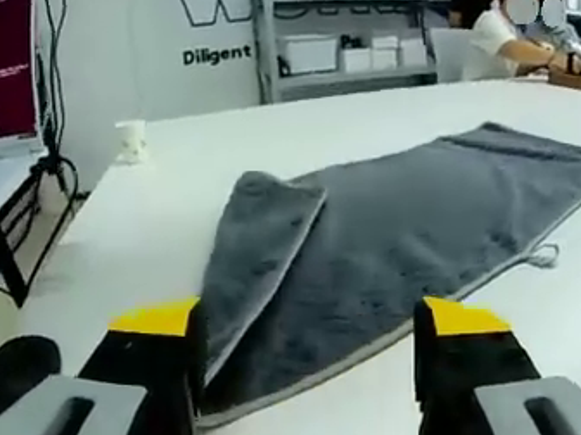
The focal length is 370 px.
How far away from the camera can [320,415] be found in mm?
207

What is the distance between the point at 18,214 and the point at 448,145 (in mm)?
2479

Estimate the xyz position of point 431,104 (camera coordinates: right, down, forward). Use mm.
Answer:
(423, -326, 996)

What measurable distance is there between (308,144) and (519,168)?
41.9 cm

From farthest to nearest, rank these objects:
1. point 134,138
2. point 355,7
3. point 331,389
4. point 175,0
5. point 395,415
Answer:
1. point 355,7
2. point 175,0
3. point 134,138
4. point 331,389
5. point 395,415

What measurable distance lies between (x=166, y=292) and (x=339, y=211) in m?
0.23

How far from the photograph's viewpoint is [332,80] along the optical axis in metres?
2.43

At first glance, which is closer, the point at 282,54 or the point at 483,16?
the point at 483,16

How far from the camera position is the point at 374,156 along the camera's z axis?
62.8 cm

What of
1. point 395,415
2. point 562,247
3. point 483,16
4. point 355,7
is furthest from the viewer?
point 355,7

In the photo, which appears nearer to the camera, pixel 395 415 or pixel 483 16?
pixel 395 415

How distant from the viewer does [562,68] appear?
3.883 ft

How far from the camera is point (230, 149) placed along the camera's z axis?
2.486ft

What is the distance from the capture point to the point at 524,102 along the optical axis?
0.93 m

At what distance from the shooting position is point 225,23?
250.0cm

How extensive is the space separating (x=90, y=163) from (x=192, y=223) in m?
2.58

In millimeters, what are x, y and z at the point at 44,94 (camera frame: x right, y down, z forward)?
(-1787, -780, 2081)

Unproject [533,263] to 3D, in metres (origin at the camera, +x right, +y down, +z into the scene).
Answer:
(0.232, 0.056, 0.298)

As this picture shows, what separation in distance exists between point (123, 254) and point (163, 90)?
8.287 ft

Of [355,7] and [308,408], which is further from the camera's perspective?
[355,7]

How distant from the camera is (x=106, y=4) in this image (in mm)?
2122

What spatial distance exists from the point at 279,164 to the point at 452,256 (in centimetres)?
37.7

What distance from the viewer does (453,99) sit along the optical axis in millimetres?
1043
